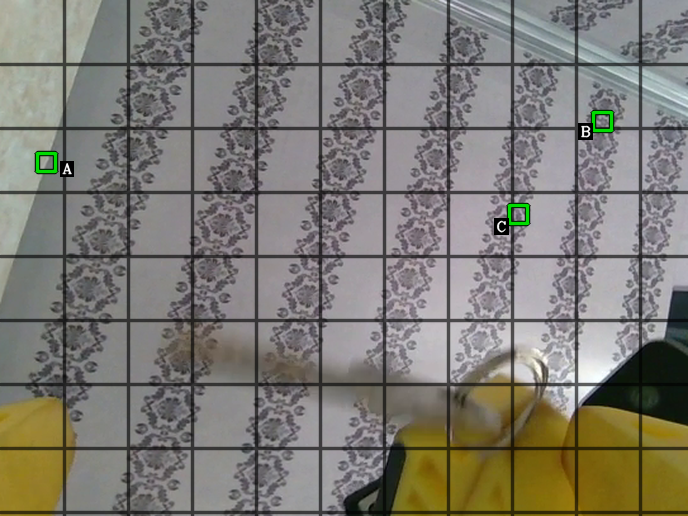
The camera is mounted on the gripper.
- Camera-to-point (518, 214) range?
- 30.4 in.
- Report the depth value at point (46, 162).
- 20.1 in.
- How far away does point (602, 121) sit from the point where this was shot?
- 32.4 in.
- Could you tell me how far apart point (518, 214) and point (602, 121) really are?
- 8.9 in.
